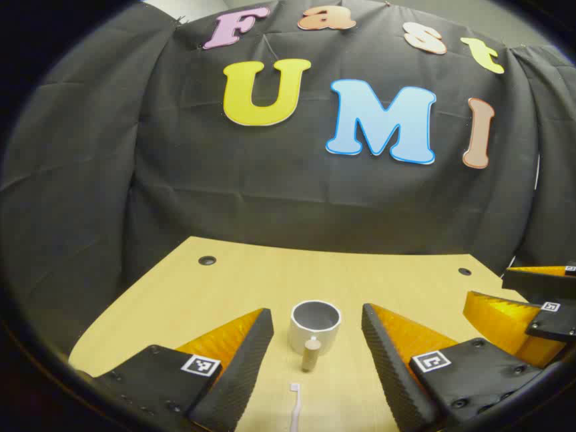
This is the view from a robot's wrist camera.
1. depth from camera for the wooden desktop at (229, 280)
about 0.578 meters
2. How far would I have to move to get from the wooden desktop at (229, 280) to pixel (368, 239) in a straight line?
about 0.526 meters
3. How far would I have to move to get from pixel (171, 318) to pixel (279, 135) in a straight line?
about 0.726 meters
